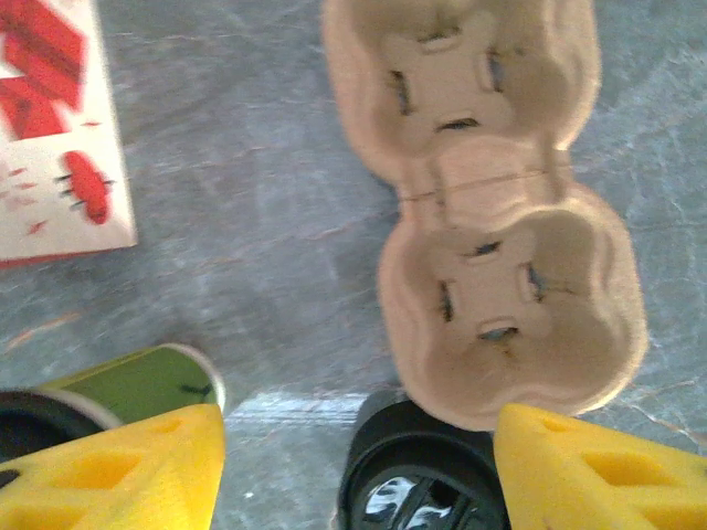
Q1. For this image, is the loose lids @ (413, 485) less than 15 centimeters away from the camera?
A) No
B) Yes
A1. A)

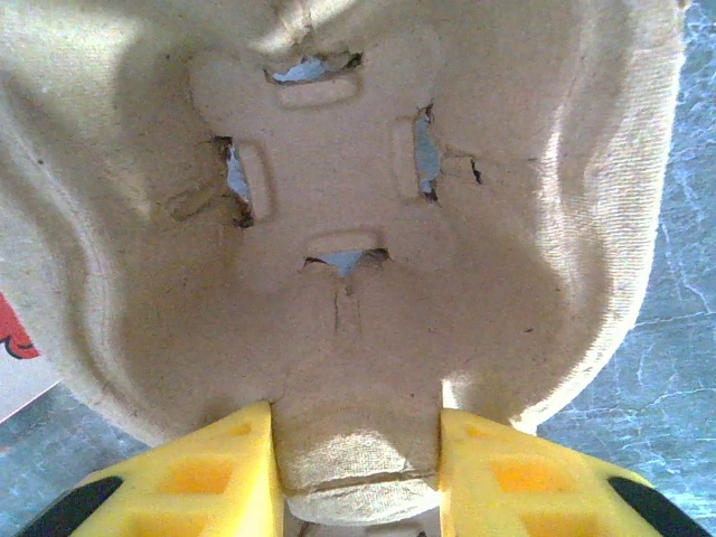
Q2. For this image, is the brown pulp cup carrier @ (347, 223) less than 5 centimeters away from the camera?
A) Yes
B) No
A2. B)

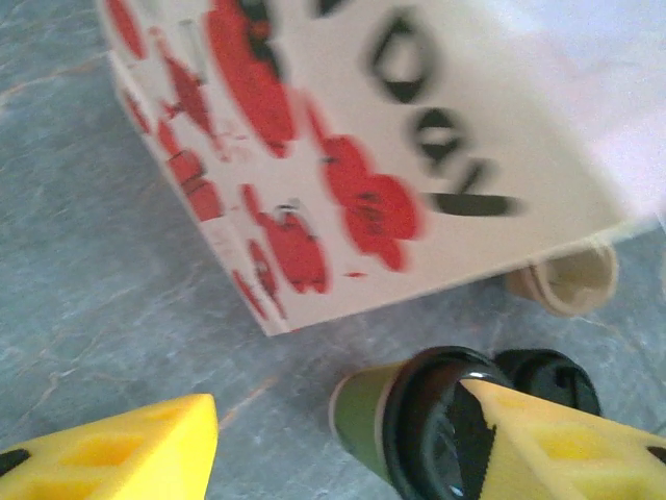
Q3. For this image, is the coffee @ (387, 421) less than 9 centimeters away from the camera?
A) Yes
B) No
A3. B)

